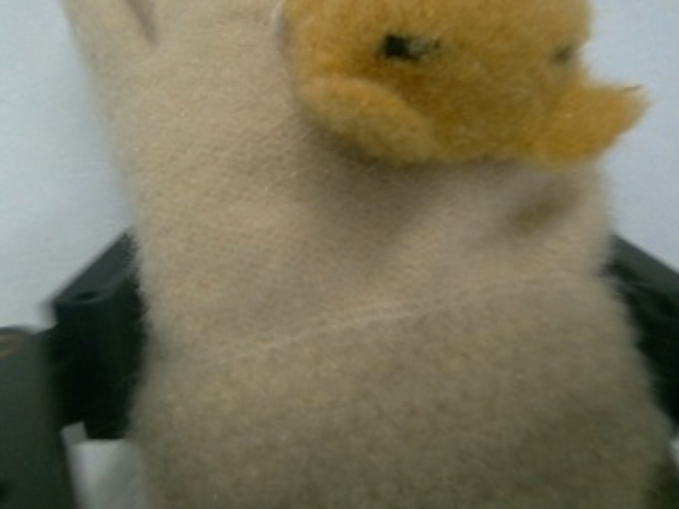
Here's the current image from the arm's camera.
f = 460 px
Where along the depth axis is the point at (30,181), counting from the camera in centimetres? Close to 11.0 centimetres.
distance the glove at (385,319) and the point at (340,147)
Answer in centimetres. About 2.8 centimetres, straight-line.
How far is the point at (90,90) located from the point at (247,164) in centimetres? 7.1 centimetres or so.
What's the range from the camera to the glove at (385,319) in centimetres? Approximately 6.8 centimetres.
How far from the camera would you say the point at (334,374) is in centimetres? Roughly 6.5 centimetres from the viewpoint.
